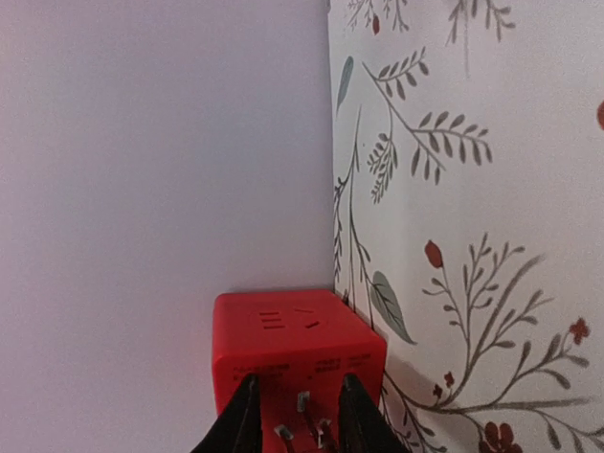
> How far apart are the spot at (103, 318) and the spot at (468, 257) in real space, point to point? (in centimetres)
About 16.5cm
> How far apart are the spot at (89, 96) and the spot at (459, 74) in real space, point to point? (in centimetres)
About 17.1cm
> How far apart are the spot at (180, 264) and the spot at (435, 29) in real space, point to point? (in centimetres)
About 14.5cm
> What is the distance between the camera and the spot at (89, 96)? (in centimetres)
About 13.9cm
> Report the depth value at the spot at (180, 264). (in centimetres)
About 15.3cm
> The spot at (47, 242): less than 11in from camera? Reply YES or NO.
YES
